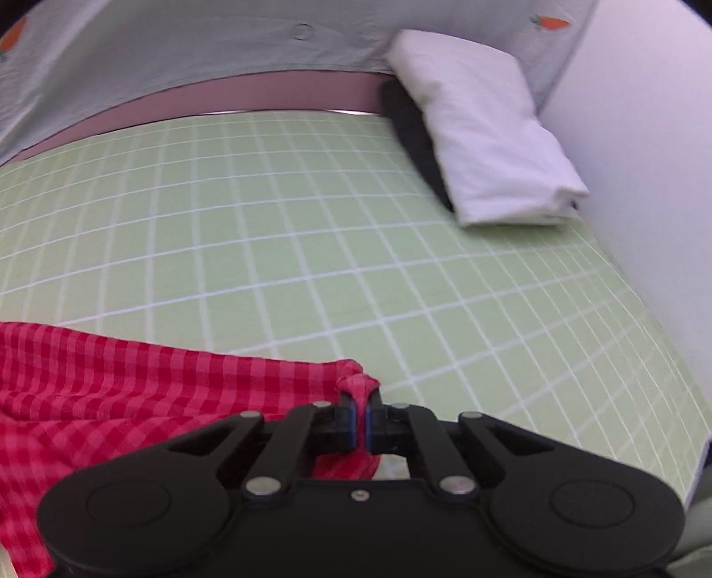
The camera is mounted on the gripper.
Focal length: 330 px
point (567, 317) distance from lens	0.286 metres
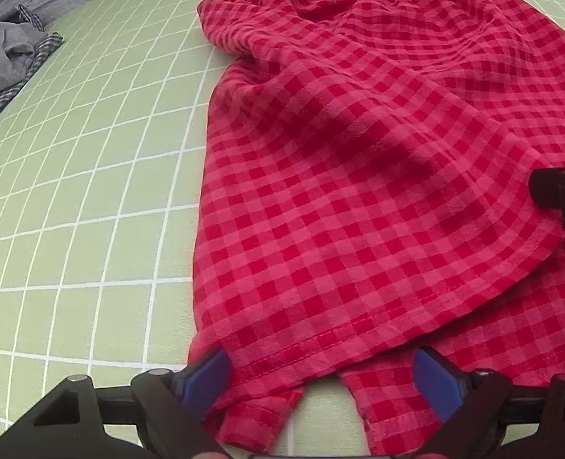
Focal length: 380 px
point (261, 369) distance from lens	0.149 metres
